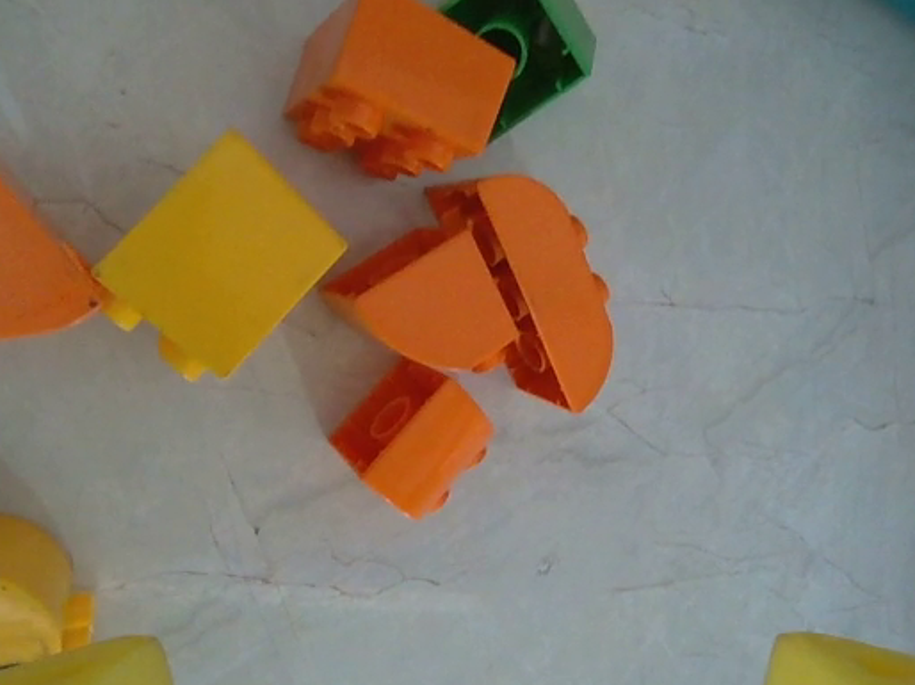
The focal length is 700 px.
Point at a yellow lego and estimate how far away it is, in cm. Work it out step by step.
Pixel: (228, 253)
Edges: (157, 327), (291, 187)
Apparent span = sqrt((291 - 157)^2 + (327 - 187)^2) = 194 px
True span: about 3.8 cm
Depth = focal length * true span / apparent span = 700 * 3.8 / 194 = 13.7 cm
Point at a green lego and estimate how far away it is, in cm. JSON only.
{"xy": [526, 15], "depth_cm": 15.9}
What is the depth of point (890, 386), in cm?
27.9
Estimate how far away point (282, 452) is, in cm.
18.2
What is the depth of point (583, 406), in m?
0.180
